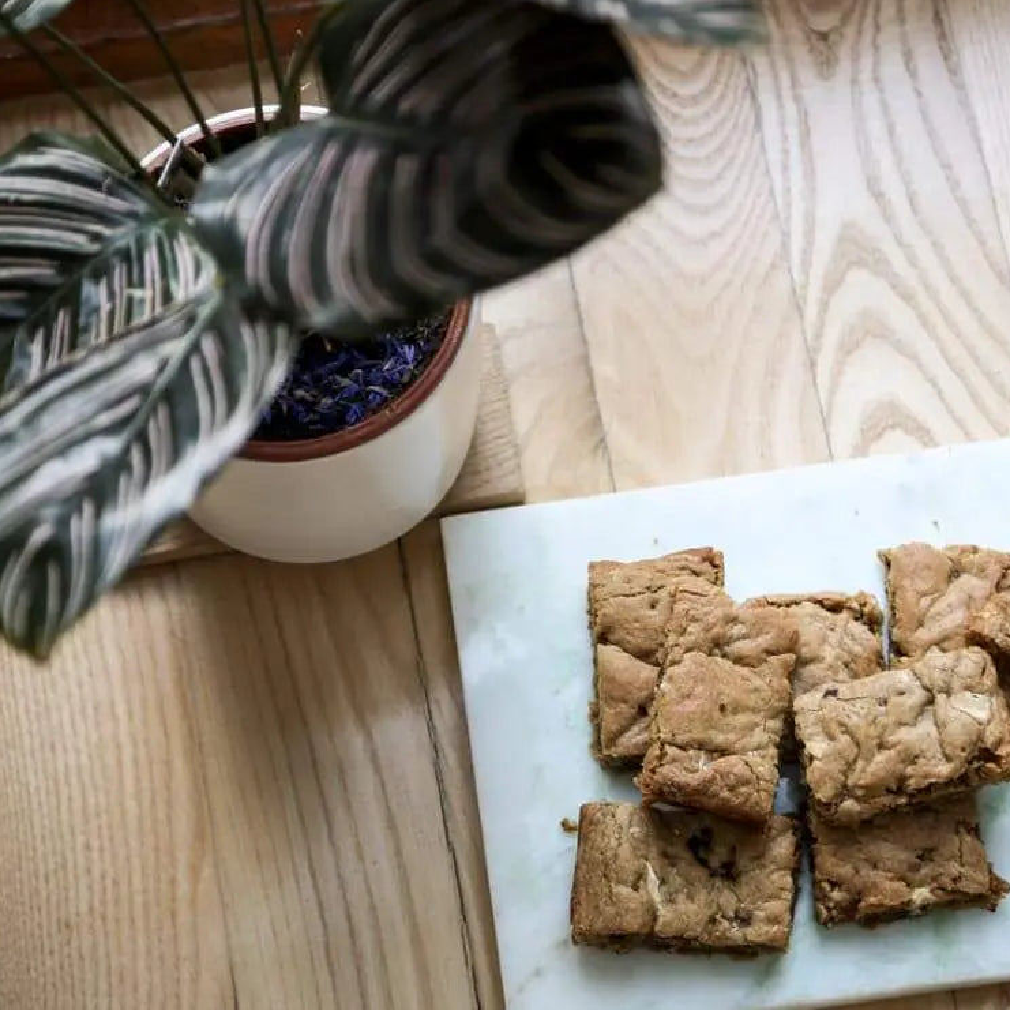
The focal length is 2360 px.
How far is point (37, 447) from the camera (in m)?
0.527
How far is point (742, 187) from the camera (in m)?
0.805
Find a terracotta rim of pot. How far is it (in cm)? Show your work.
Pixel: (394, 405)
Opposite edges: (220, 115), (387, 431)
Apparent span = √((387 - 220)² + (431 - 115)²) = 357 px
Real span ≈ 10.0 cm
Distance = focal length · real span / apparent span = 2360 · 10.0 / 357 = 66.1 cm
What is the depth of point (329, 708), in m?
0.763
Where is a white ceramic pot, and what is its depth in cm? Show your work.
Pixel: (350, 460)
Opposite edges: (289, 560), (464, 301)
Apparent span = √((464 - 289)² + (560 - 301)²) = 313 px
Real span ≈ 9.1 cm
Distance = focal length · real span / apparent span = 2360 · 9.1 / 313 = 68.6 cm
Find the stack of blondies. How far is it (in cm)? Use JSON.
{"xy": [866, 736], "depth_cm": 71.1}
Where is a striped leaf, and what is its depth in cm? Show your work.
Pixel: (435, 161)
Opposite edges: (218, 258), (631, 71)
Apparent span = √((631 - 218)² + (258 - 71)²) = 453 px
Real span ≈ 10.1 cm
Distance = focal length · real span / apparent span = 2360 · 10.1 / 453 = 52.6 cm
